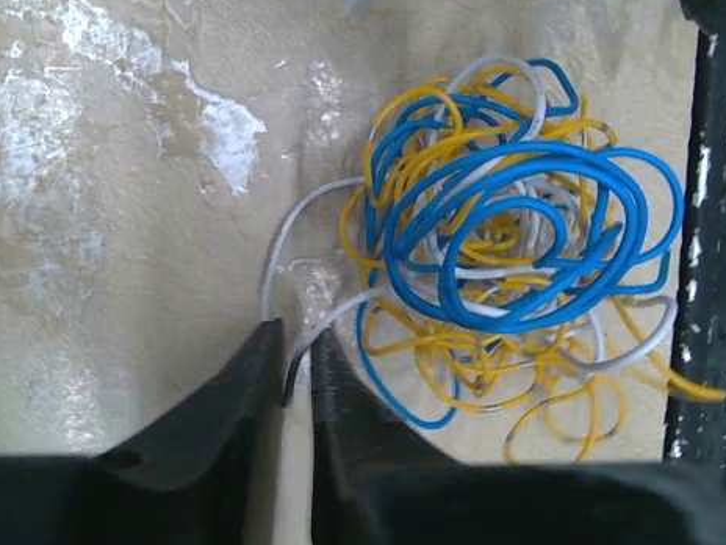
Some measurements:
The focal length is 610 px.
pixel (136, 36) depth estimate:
138 millimetres
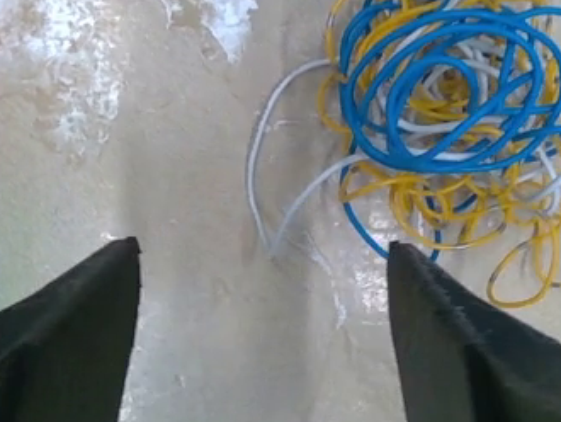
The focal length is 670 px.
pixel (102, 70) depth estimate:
194 millimetres
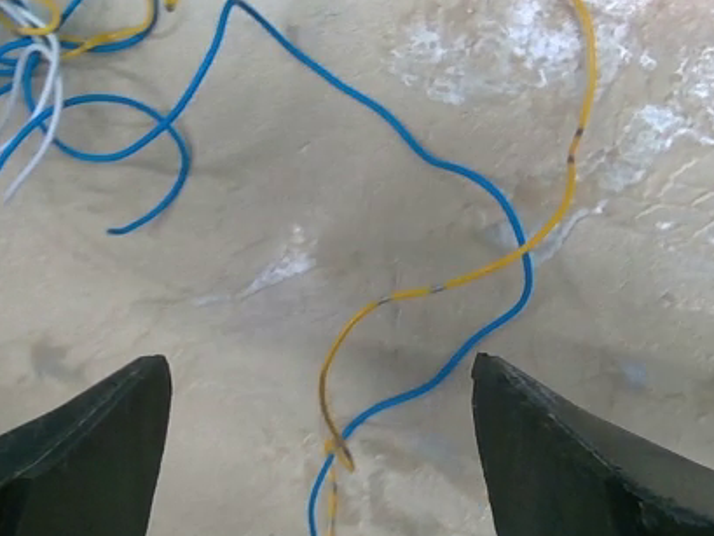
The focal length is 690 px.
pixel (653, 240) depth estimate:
180 millimetres
